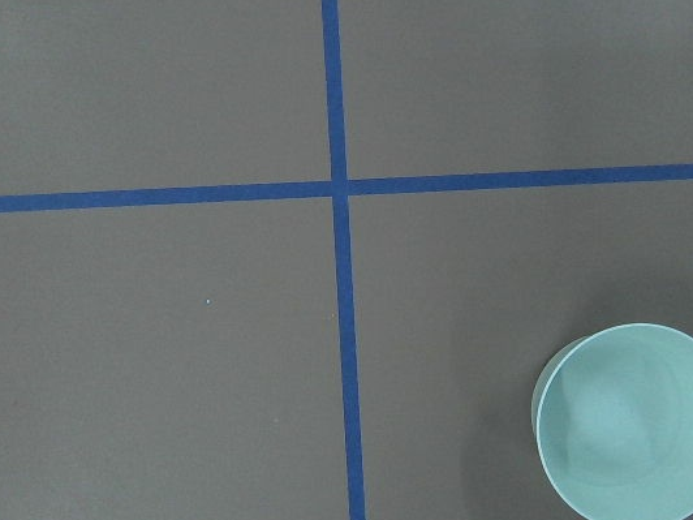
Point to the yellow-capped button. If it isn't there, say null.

null

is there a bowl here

Yes.

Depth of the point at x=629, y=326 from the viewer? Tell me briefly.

Roughly 35.2 centimetres from the viewpoint.

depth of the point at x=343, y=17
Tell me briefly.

38.4 centimetres or so.

